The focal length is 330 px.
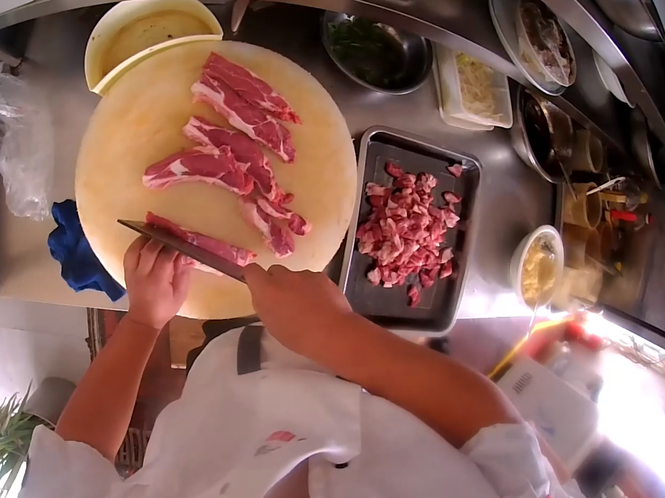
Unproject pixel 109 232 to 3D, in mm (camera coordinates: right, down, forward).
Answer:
(-351, -30, 435)

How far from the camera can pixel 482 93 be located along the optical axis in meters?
0.66

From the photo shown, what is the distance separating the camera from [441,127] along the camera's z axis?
0.66m

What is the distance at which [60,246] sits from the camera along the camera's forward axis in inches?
17.25

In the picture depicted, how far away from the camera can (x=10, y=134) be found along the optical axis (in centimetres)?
36.5

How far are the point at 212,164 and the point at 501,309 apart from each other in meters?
0.78

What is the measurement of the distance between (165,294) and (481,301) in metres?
0.74

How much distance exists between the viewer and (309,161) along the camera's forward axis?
518mm

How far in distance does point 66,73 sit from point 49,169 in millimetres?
221

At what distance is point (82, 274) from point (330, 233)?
450mm

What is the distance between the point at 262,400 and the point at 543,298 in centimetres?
81.7

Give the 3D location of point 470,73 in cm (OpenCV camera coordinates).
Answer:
(34.4, -39.9, 63.9)

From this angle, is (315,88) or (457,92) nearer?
(315,88)

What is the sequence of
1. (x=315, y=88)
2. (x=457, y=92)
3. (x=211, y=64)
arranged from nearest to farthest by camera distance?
(x=211, y=64)
(x=315, y=88)
(x=457, y=92)

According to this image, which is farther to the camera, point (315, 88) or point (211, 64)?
point (315, 88)

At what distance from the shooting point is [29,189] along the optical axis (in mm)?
374

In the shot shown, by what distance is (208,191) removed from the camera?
477 millimetres

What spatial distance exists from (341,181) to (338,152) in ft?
0.16

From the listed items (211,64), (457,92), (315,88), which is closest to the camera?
(211,64)

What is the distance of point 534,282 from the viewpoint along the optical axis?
744 millimetres

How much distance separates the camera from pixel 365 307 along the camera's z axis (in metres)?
0.69

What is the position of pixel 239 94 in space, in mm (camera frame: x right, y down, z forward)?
(-134, -244, 458)
